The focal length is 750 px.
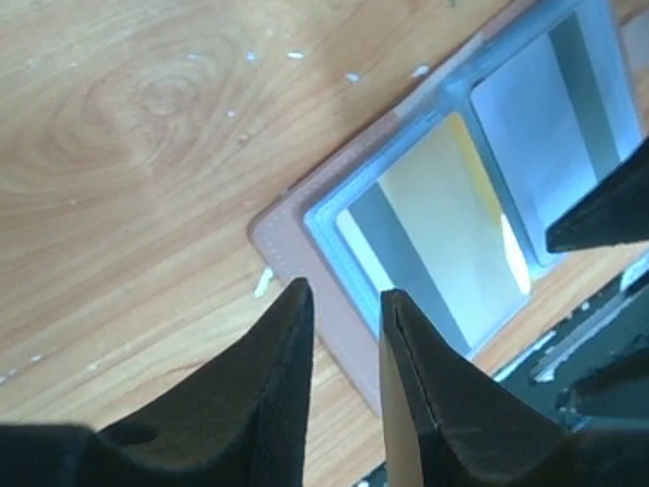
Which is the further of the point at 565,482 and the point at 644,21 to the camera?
the point at 644,21

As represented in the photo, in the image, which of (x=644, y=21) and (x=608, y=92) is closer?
(x=608, y=92)

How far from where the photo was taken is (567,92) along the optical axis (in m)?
0.252

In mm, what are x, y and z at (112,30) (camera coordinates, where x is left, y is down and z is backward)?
(51, -52, -179)

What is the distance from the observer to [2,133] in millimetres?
174

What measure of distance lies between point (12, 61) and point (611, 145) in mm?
207

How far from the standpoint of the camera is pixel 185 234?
20.9 cm

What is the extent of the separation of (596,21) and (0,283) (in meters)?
0.200

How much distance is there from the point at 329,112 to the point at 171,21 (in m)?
0.056

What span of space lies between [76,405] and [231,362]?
12.4cm

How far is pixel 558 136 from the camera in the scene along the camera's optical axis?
0.259 m

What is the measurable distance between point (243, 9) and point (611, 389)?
0.144 metres

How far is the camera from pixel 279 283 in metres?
0.233

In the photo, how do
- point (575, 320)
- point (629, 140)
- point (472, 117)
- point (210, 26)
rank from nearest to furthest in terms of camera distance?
point (210, 26) < point (472, 117) < point (629, 140) < point (575, 320)

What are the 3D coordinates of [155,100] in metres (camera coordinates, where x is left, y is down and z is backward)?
(0.043, -0.037, -0.191)

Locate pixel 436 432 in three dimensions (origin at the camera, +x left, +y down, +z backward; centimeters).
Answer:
(-1.1, 1.9, -7.6)

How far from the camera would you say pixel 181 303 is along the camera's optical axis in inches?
8.52

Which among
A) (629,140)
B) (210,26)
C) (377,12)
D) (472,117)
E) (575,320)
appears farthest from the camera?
(575,320)

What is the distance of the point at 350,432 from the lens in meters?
0.274

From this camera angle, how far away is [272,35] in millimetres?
202

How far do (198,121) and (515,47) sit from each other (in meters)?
0.108

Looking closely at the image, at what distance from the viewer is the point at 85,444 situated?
0.115ft

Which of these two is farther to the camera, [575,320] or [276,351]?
[575,320]
